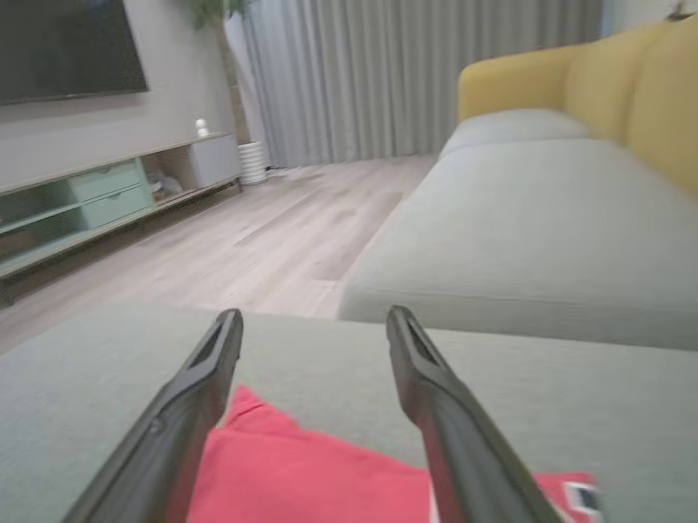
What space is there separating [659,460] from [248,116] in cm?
387.0

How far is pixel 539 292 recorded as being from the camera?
458 mm

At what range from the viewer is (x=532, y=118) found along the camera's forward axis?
1916 millimetres

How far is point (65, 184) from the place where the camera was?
1.704 meters

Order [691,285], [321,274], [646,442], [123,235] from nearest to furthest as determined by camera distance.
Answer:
[646,442] → [691,285] → [321,274] → [123,235]

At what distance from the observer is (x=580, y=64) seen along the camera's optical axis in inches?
76.56

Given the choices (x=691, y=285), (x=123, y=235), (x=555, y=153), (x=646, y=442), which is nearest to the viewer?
(x=646, y=442)

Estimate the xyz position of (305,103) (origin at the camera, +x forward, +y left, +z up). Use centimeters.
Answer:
(366.0, 44.0, 156.9)

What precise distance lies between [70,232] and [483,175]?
207.7cm

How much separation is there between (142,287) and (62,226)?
80.5 cm

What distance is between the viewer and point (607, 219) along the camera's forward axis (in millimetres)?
569

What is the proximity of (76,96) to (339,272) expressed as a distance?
1.929 meters

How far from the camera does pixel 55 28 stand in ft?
6.014

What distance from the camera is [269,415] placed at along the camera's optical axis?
9.38 inches

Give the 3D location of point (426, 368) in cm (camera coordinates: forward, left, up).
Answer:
(8.3, -1.8, -2.5)

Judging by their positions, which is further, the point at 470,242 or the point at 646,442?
the point at 470,242

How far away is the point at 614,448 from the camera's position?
209 mm

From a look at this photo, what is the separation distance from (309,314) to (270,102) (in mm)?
3274

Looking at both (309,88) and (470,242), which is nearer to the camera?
(470,242)

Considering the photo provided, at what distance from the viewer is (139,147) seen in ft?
8.057

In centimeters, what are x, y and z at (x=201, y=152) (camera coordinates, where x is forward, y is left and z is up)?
(257.0, 107.9, 79.4)

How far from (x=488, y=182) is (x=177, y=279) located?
50.23 inches

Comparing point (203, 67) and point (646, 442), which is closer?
point (646, 442)
